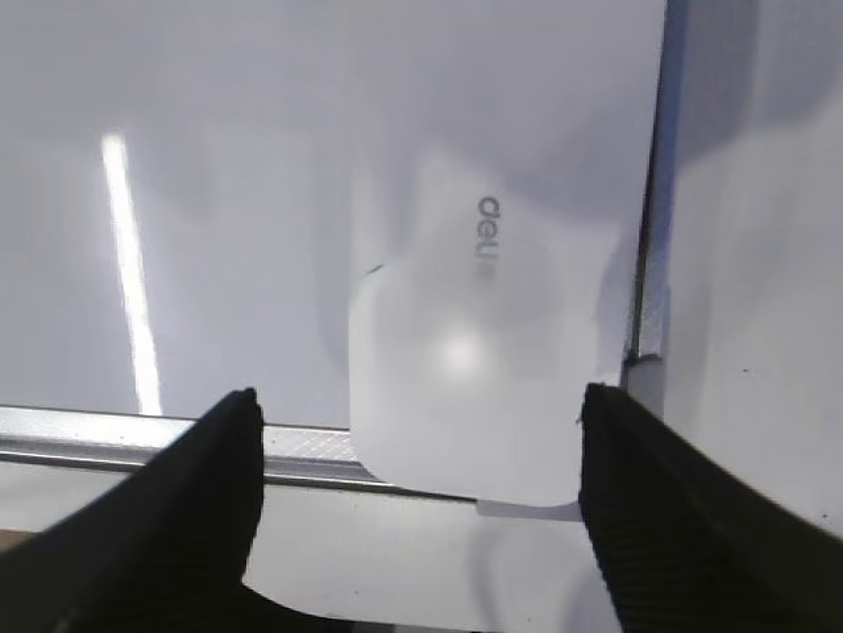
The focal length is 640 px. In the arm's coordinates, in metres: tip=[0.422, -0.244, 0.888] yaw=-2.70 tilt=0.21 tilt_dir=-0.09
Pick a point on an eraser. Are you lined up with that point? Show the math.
Eraser: at (480, 342)
Going straight down, the gripper lands at: (438, 362)
Error right in the image ~ 0.009 m
Error up in the image ~ 0.006 m
Image right, in the arm's axes = (cos(yaw), sin(yaw)) = (cos(-2.70), sin(-2.70)) = (-0.904, -0.427)
Image up, in the arm's axes = (-sin(yaw), cos(yaw)) = (0.427, -0.904)
Move = error right * image right + error up * image up = 0.009 * (-0.904, -0.427) + 0.006 * (0.427, -0.904) = (-0.006, -0.009) m
Goal = tip + move = (0.422, -0.244) + (-0.006, -0.009) = (0.416, -0.253) m
Distance to move = sqrt((-0.006)**2 + (-0.009)**2) = 0.011 m
Lined up (within 0.02 m)? 0.011 < 0.02, so yes
